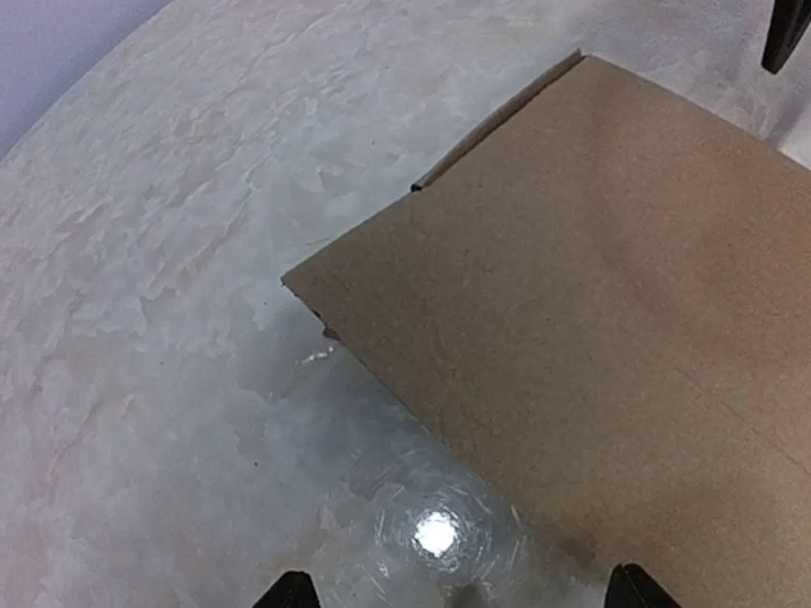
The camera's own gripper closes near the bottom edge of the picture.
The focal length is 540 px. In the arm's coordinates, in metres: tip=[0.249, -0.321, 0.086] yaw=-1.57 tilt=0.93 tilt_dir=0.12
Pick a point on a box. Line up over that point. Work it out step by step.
Box: pixel (646, 321)
Going straight down, the gripper lands at: (498, 587)
Offset right in the image ≈ 0.056 m
Offset up in the image ≈ 0.081 m
Image right, in the arm's axes = (cos(yaw), sin(yaw)) = (cos(-1.57), sin(-1.57)) = (0.001, -1.000)
Image up, in the arm's axes = (-sin(yaw), cos(yaw)) = (1.000, 0.001)
Move = offset right × image right + offset up × image up = 0.056 × (0.001, -1.000) + 0.081 × (1.000, 0.001) = (0.081, -0.056) m
Target = tip + move = (0.249, -0.321) + (0.081, -0.056) = (0.330, -0.377) m
Length of the move = √(0.081² + (-0.056)²) = 0.098 m
Lined up already (within 0.02 m)? 0.098 ≥ 0.02, so no
